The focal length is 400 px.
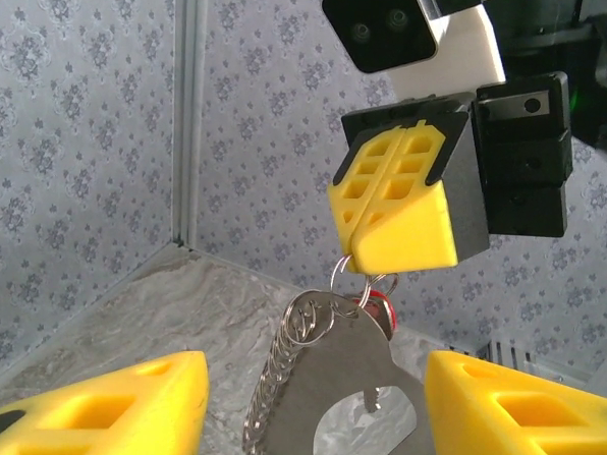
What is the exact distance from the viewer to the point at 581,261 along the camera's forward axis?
69.5 centimetres

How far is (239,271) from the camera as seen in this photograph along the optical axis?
34.56 inches

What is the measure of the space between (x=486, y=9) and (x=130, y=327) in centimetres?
69.4

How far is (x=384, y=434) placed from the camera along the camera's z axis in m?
0.609

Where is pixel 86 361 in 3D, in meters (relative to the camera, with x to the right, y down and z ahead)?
(-0.339, 0.210, 0.625)

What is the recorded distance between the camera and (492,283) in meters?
0.771

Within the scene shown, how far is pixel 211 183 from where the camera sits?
34.98 inches

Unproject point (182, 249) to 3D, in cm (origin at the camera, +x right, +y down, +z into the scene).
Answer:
(-27.4, 5.1, 91.4)

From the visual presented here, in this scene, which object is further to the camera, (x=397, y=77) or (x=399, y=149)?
(x=397, y=77)

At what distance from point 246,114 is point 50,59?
348 mm

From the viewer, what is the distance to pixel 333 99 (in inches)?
28.20

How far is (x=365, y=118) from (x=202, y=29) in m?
0.649

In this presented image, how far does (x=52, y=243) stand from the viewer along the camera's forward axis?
2.015 ft

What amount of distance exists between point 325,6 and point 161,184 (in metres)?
0.737

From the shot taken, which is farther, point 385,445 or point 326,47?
point 326,47

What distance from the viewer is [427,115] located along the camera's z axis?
16.7cm

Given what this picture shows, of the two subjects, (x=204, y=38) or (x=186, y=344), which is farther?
(x=204, y=38)
